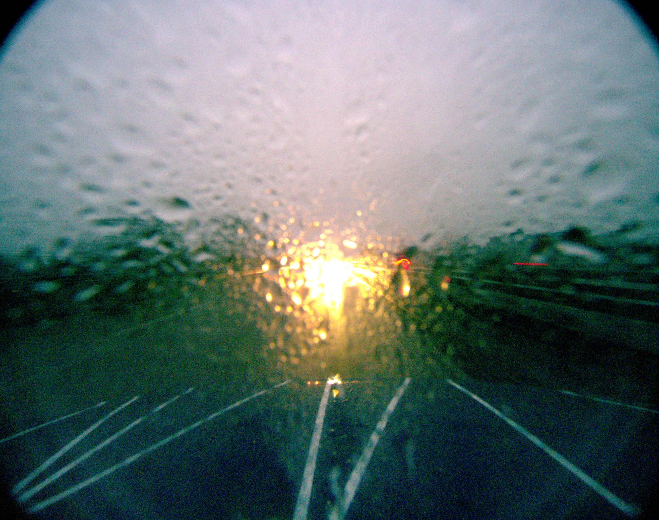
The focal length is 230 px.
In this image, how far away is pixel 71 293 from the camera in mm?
9657

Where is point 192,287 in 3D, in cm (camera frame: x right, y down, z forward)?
(-875, 157, 1468)

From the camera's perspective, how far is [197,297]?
11.8m

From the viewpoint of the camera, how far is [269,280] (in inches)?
811

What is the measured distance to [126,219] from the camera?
59.5 feet

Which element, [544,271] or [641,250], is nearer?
[544,271]

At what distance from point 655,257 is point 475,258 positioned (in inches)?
656

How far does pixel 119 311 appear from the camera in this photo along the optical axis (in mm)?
8963

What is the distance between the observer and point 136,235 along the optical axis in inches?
887

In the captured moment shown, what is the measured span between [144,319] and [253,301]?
3.67m

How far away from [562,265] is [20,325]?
19324 millimetres

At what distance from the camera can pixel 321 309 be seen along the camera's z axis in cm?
774

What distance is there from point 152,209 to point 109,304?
17.6m

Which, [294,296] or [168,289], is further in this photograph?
[168,289]

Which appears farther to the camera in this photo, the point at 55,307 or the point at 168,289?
the point at 168,289

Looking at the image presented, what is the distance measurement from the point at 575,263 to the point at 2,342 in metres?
18.7

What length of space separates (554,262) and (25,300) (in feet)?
63.6

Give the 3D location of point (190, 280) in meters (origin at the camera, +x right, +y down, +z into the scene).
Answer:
(-8.87, 1.13, 14.63)

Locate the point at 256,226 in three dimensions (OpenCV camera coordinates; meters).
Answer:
(-13.85, -6.68, 43.13)

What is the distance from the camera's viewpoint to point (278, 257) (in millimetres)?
54754

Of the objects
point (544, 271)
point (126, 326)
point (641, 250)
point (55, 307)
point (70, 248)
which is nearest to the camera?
point (126, 326)

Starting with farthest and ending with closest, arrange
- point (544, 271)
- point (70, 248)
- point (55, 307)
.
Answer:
point (70, 248) → point (544, 271) → point (55, 307)

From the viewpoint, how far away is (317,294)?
1099cm
